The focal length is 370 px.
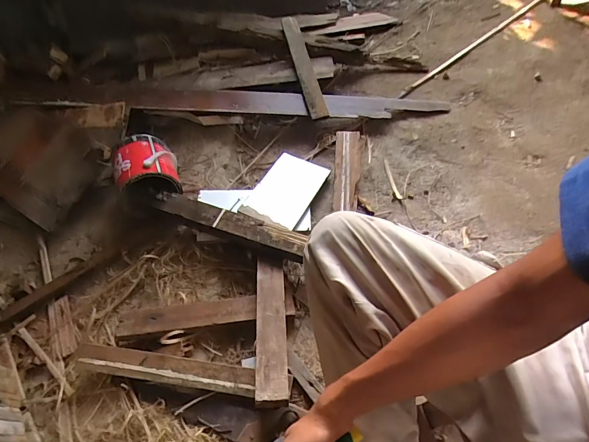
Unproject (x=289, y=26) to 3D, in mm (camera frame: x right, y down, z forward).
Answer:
(-17, -630, 1193)

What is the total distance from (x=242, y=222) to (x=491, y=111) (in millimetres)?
788

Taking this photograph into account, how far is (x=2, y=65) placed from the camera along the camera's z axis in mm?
1381

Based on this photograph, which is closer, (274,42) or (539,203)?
(539,203)

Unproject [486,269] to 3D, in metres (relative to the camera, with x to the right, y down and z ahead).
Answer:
(0.247, 0.063, 0.473)

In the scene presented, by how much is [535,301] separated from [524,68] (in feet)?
3.563

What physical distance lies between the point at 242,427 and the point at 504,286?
564 millimetres

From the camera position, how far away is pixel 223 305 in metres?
0.805

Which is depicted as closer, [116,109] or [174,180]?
[174,180]

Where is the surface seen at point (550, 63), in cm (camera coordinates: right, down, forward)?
(76.9, -47.3, 110.5)

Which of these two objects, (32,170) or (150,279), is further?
(32,170)

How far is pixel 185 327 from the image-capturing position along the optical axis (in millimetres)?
768

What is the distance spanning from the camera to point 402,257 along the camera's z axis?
0.493 m

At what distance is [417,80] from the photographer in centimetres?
115.5

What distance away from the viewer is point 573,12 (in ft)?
4.074

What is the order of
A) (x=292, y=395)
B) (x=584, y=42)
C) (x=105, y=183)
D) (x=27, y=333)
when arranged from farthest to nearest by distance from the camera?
(x=584, y=42)
(x=105, y=183)
(x=27, y=333)
(x=292, y=395)

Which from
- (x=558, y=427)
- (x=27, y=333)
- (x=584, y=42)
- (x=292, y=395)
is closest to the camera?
(x=558, y=427)

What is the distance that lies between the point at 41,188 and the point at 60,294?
330mm

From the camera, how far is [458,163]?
981 millimetres

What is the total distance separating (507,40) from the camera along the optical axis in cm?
118.9

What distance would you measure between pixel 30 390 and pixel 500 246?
1069 mm

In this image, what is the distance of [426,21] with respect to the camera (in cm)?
133.1

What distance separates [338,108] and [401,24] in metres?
0.552
